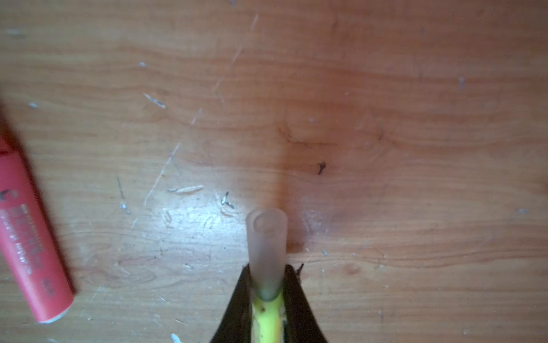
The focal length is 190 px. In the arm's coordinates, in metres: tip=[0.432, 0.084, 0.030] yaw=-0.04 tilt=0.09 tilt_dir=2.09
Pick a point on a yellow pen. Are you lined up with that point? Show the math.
Yellow pen: pixel (267, 322)
Spot straight below the gripper: (265, 275)
Error right in the image ≈ 0.001 m
Error up in the image ≈ -0.007 m
Image right, in the arm's axes = (cos(yaw), sin(yaw)) = (cos(-0.04), sin(-0.04)) = (0.999, -0.040)
Image up, in the arm's axes = (-sin(yaw), cos(yaw)) = (0.040, 0.999)
Move = error right * image right + error up * image up = 0.001 * (0.999, -0.040) + (-0.007) * (0.040, 0.999) = (0.001, -0.007) m
Target = tip + move = (0.432, 0.084) + (0.001, -0.007) = (0.433, 0.077) m
Length of the move = sqrt(0.001^2 + (-0.007)^2) = 0.007 m
Lined up (within 0.02 m)? 0.007 < 0.02, so yes
